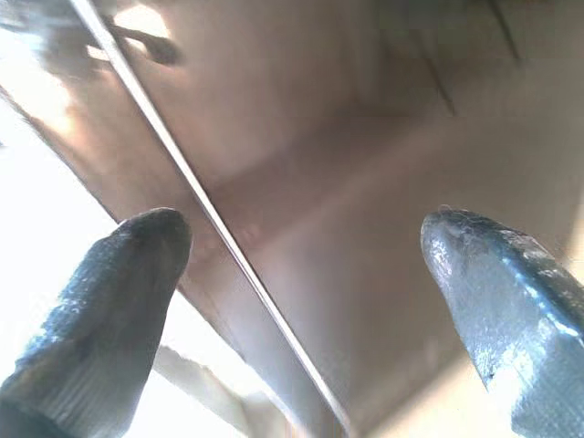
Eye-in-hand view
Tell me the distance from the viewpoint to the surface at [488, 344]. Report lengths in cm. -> Its depth is about 7.7 centimeters.
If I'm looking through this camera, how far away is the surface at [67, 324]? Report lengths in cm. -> Close to 6.6 centimeters.
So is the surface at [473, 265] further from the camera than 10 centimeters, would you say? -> no
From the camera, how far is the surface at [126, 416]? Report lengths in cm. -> It's 7.4 centimeters away.
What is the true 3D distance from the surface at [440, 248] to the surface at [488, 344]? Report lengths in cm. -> They're about 2.5 centimeters apart.
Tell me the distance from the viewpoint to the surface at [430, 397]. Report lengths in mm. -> It's 847 millimeters away.
